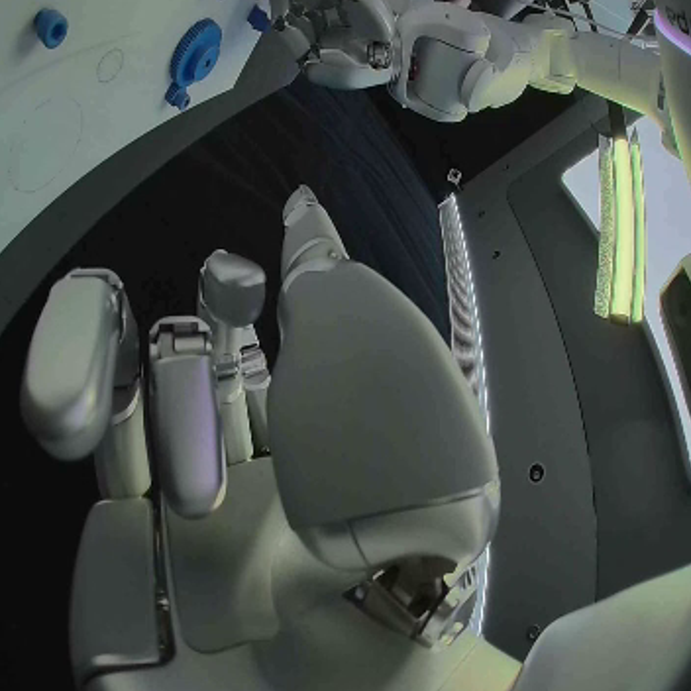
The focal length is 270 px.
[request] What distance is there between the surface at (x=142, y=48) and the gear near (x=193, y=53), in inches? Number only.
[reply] 2.4
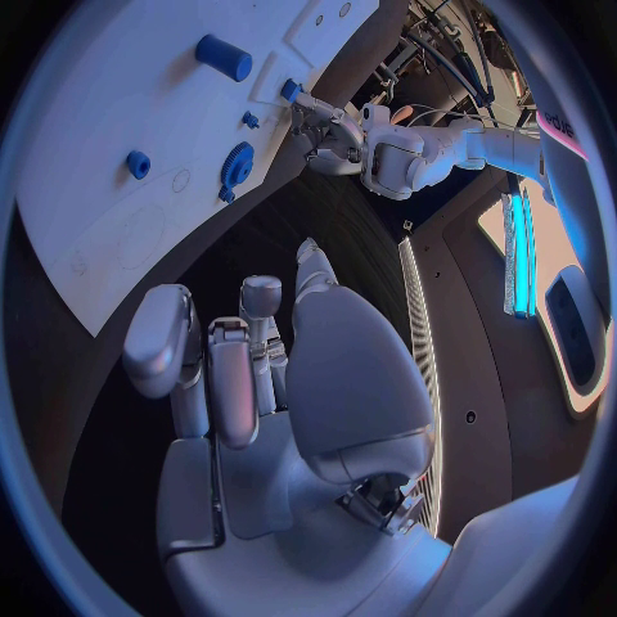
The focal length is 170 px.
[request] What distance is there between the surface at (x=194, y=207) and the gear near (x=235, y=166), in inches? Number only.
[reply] 2.9
